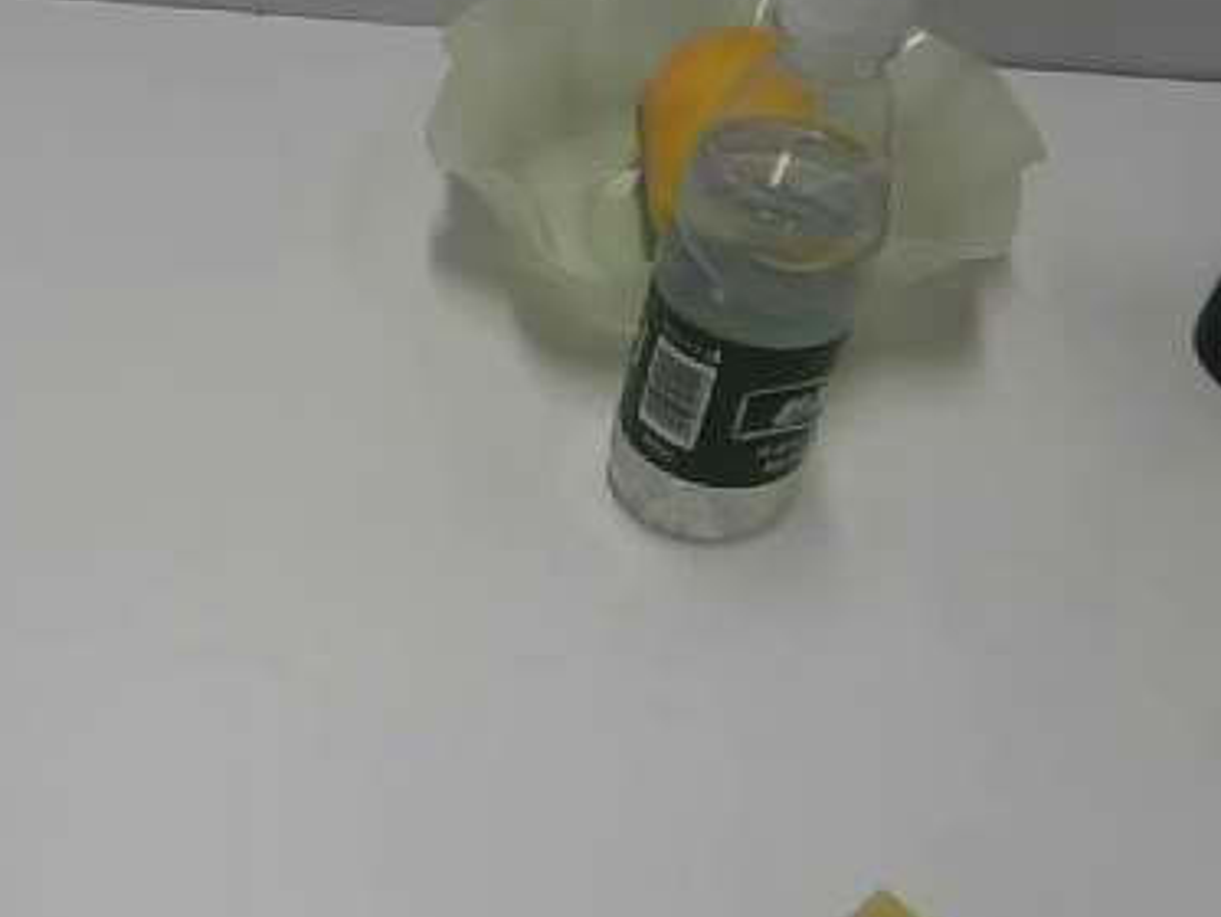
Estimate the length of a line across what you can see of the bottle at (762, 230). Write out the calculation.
Physical size: about 5.2 cm
Edge pixels: (676, 201), (865, 266)
Size in pixels = sqrt((865 - 676)^2 + (266 - 201)^2) = 200 px
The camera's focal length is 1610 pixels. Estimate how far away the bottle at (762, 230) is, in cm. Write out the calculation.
Depth = focal length * physical size / size in pixels = 1610 * 5.2 / 200 = 41.9 cm
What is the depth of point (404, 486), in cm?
49.8
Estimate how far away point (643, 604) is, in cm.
47.1
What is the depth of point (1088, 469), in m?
0.526
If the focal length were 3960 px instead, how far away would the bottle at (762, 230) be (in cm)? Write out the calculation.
Depth = focal length * physical size / size in pixels = 3960 * 5.2 / 200 = 103.0 cm
